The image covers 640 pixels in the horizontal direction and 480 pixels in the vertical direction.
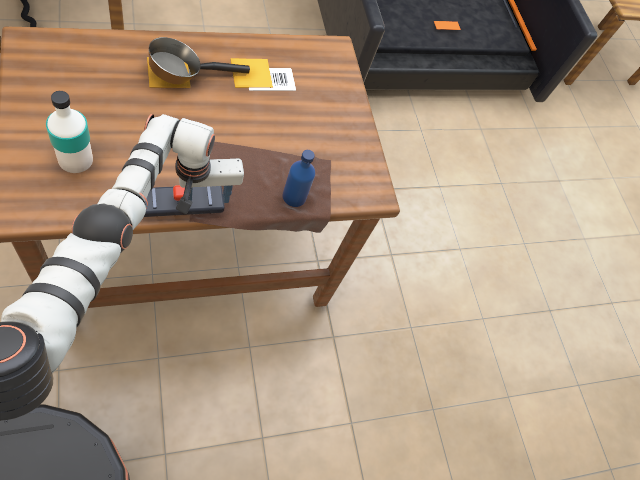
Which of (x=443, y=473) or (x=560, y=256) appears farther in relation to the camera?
(x=560, y=256)

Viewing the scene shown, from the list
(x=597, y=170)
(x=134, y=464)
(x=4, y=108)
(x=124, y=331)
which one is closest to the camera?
(x=4, y=108)

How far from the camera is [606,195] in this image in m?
2.67

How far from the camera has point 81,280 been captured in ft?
2.68

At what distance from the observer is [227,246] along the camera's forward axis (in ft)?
7.02

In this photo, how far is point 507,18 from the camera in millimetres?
2769

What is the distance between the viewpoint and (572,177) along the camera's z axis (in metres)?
2.68

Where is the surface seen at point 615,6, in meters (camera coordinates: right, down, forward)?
(1.330, -1.051, 2.624)

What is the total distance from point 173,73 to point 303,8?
1.50 metres

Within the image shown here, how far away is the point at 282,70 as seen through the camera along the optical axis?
5.326 feet

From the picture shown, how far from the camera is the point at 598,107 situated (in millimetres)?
2949

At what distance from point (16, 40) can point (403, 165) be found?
1.53 metres

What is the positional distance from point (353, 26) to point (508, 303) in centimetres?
125.9

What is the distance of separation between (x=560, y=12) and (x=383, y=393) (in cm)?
183.1

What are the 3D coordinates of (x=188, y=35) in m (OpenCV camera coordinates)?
(-0.364, -0.565, 1.613)

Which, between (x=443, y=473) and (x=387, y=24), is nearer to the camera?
(x=443, y=473)

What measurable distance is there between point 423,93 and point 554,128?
0.67 meters

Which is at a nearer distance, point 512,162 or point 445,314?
point 445,314

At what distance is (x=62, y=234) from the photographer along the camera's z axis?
127.4 centimetres

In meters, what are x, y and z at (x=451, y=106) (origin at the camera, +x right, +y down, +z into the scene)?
(0.615, -0.624, 2.726)

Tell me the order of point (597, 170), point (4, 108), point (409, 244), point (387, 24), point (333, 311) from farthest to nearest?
1. point (597, 170)
2. point (387, 24)
3. point (409, 244)
4. point (333, 311)
5. point (4, 108)

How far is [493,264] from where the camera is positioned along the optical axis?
7.738 feet

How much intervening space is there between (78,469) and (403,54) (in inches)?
79.34
